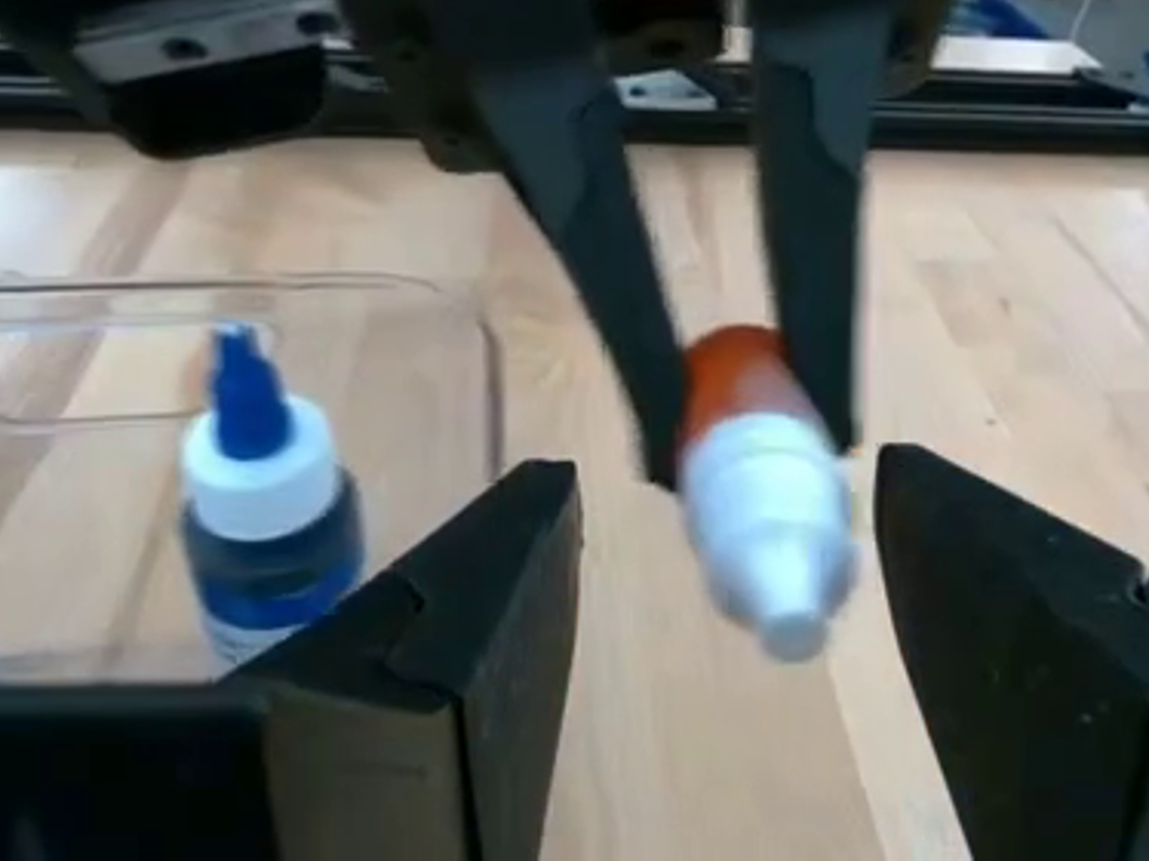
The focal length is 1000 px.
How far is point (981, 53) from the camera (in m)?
0.652
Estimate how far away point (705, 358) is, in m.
0.118
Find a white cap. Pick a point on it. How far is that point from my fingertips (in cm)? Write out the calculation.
Where the fingertips would meet: pixel (730, 481), depth ≈ 10.9 cm
White cap: pixel (766, 521), depth ≈ 8.6 cm
Forward = object depth − fingertip depth = 8.6 − 10.9 = -2.3 cm
Right of the fingertips ≈ 0.1 cm
Down from the fingertips ≈ 0.0 cm
Straight-line distance = √(forward² + right² + down²) = √((-2.3)² + 0.1² + 0.0²) = 2.3 cm
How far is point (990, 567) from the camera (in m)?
0.079
